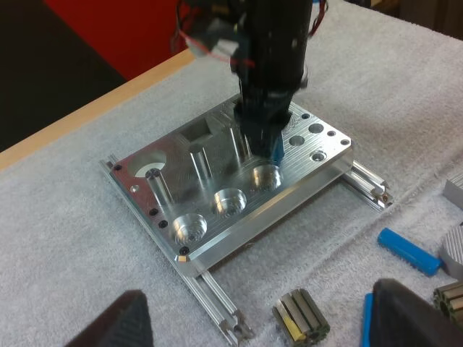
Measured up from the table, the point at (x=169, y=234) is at 5.2 cm.
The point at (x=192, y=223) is 5.2 cm above the table.
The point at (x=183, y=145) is 5.5 cm above the table.
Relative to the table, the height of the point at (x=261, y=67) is 19.5 cm.
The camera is 40.7 cm above the table.
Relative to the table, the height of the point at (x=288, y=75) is 18.3 cm.
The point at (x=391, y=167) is 0.0 cm above the table.
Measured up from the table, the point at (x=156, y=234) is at 5.1 cm.
